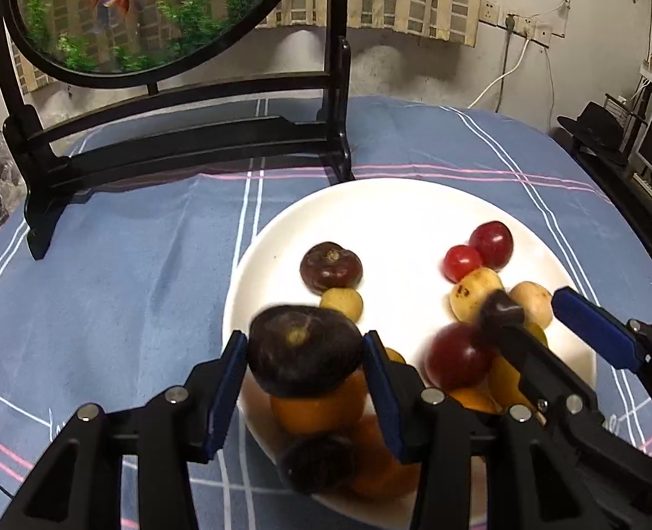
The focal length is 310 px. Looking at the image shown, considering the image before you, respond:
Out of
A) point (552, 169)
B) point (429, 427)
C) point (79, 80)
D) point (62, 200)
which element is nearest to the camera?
point (429, 427)

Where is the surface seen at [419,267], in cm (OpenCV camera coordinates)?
(7.1, 0.2, 22.6)

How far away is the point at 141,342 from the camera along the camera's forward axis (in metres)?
0.17

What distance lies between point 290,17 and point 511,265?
0.81 metres

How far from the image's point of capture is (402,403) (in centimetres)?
7.9

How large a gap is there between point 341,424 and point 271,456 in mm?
35

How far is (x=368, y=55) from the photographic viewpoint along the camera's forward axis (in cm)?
75.0

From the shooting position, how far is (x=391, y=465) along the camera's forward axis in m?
0.11

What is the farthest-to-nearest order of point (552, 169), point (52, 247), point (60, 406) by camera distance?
point (552, 169), point (52, 247), point (60, 406)

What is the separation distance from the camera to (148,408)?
2.58 inches

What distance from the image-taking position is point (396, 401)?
0.08m

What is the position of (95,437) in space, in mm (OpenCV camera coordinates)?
(-56, 44, 51)

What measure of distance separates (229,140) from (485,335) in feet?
0.88

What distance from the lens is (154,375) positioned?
6.36 inches

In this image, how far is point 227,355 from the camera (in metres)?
0.10

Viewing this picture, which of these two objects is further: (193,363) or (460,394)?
(193,363)

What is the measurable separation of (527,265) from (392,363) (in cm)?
19.3

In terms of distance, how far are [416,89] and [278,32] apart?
1.503 feet

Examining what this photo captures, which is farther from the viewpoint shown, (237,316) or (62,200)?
(62,200)

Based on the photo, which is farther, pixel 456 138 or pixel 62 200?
pixel 456 138

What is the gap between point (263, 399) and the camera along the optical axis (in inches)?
5.45

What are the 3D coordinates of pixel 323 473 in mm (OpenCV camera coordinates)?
(0, 77, 94)

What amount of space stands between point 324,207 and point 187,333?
0.14 meters
